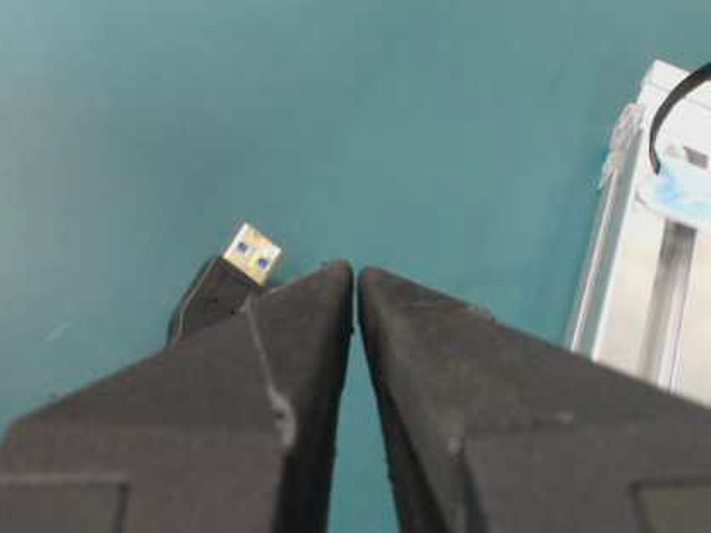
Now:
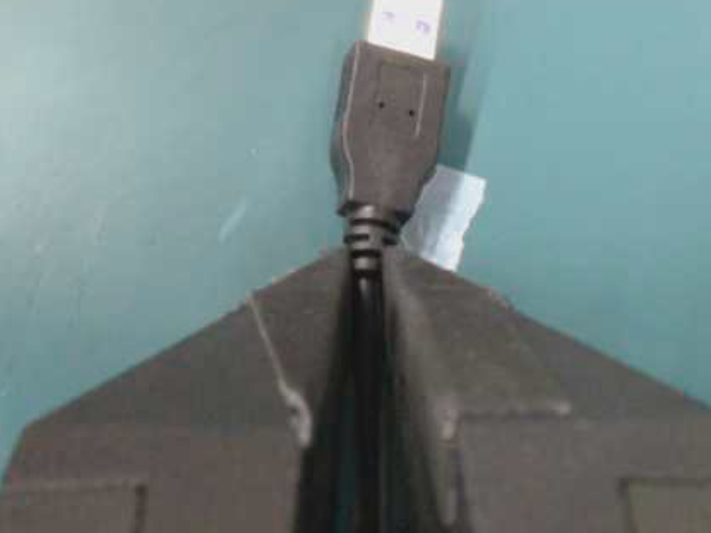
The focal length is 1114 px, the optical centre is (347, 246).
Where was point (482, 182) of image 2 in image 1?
hidden
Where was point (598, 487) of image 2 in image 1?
on the gripper
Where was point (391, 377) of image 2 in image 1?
moved
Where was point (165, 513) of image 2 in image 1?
on the gripper
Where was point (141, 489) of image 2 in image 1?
on the gripper
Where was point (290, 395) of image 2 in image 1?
on the gripper
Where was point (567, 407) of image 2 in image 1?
on the gripper
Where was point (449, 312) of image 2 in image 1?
on the gripper
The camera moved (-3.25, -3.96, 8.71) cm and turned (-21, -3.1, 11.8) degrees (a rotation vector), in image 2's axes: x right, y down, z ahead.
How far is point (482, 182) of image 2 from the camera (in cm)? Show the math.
In image 1: hidden, so can't triangulate
Depth by eye ≈ 16.0 cm
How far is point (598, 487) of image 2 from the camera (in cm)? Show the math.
In image 1: it moves with the camera, so can't triangulate
Depth by eye ≈ 8.4 cm
